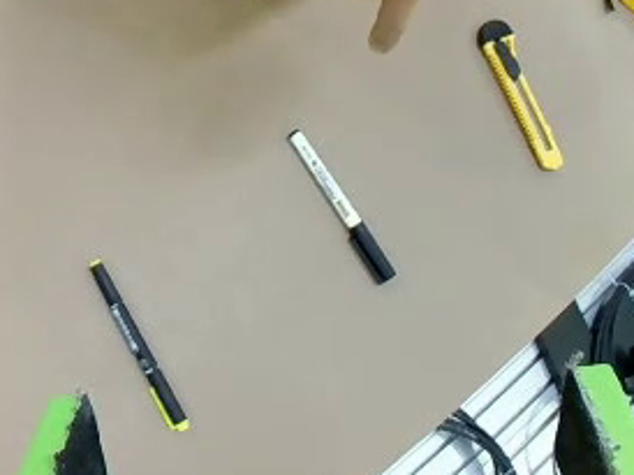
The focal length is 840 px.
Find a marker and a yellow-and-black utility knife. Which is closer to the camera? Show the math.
Marker: pixel (359, 237), depth ≈ 64.0 cm
Yellow-and-black utility knife: pixel (498, 42), depth ≈ 72.7 cm
Depths: 64.0 < 72.7
Answer: marker
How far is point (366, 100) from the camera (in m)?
0.68
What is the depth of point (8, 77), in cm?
60.6
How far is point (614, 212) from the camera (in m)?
0.72
